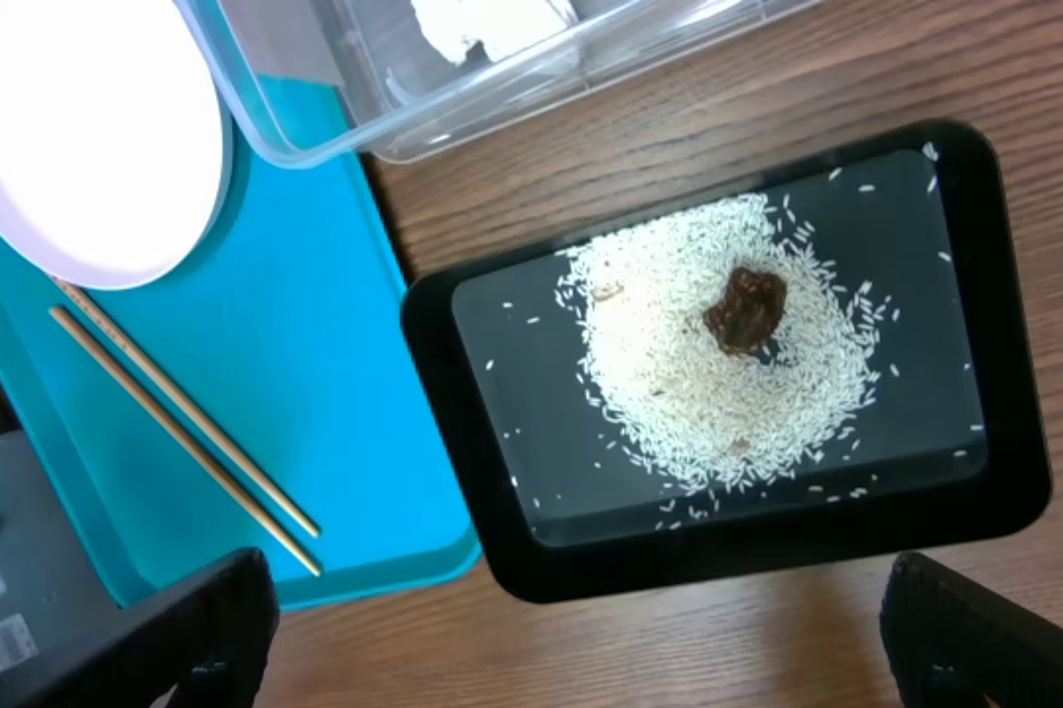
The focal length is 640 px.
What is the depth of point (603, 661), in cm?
39.2
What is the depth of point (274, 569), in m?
0.427
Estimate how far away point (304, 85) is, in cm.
27.7
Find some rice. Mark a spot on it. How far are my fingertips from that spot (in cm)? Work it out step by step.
Where the fingertips would meet: pixel (574, 586), depth: about 9.5 cm
Rice: pixel (695, 400), depth: about 33.4 cm
Ahead = object depth - fingertip depth = 33.4 - 9.5 = 23.9 cm
Right of the fingertips: about 6.3 cm
Down from the fingertips: about -0.9 cm
Total distance = sqrt(ahead^2 + right^2 + down^2) = sqrt(23.9^2 + 6.3^2 + (-0.9)^2) = 24.7 cm
